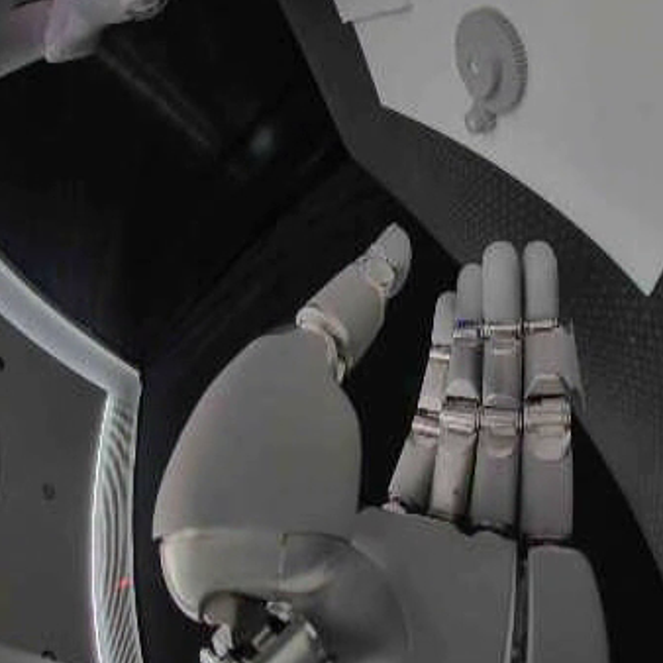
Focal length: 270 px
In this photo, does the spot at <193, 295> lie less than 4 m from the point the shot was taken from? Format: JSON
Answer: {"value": true}
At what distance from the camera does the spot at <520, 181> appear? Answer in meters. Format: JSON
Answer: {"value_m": 0.176}
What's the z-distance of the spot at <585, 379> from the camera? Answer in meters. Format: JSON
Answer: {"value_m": 0.200}
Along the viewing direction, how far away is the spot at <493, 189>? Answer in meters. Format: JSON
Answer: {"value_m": 0.224}
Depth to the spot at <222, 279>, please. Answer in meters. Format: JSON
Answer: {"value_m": 1.597}
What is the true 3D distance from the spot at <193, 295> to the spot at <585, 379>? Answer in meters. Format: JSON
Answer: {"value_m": 1.844}
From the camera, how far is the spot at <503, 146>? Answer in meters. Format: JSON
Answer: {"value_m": 0.173}
